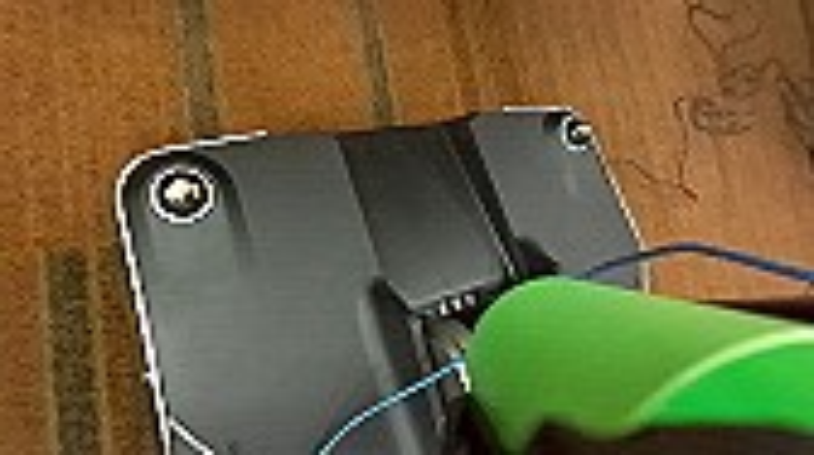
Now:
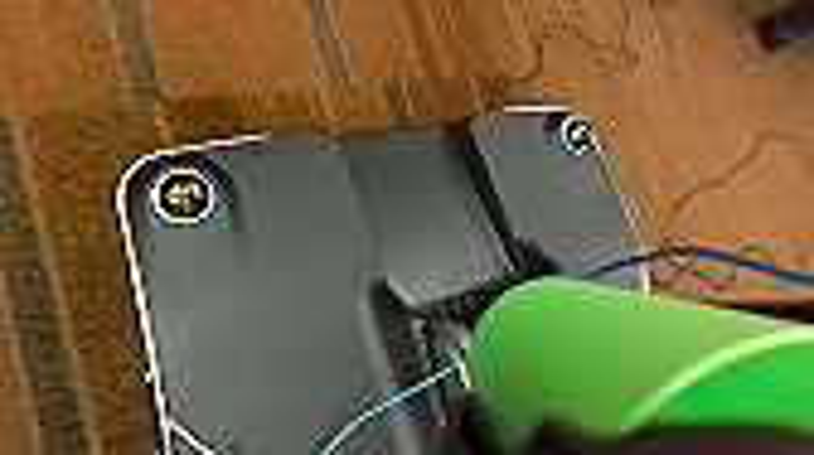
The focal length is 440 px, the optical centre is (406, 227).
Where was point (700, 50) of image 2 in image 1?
[755, 180]
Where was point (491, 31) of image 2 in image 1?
hidden
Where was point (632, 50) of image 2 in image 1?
[689, 181]
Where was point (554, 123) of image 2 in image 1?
on the gripper
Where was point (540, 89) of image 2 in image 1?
hidden
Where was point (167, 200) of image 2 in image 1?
moved
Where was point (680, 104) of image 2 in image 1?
[732, 237]
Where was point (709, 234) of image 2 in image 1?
hidden
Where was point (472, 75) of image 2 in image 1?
hidden
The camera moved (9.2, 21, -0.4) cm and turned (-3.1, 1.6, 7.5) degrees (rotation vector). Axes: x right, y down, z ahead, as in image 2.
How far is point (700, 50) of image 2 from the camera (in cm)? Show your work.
Match in image 1: (755, 180)
Lens distortion: small
Without the rotation = (755, 180) rotated by (3.1, -1.6, -7.5) degrees = (728, 113)
Disparity in y = 113 - 50 = 63 px
Pixels from centre = 113 - 227 = -114 px
Depth = (focal length * move down - pixels from centre * move ahead) / disparity = (440 * 21 - (-114) * (-0.4)) / 63 = (9240 - 45.6) / 63 = 9194.4 / 63 = 145.9 cm
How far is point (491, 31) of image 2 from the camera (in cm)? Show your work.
Match in image 1: hidden, so can't triangulate
Depth by eye ≈ 105.0 cm
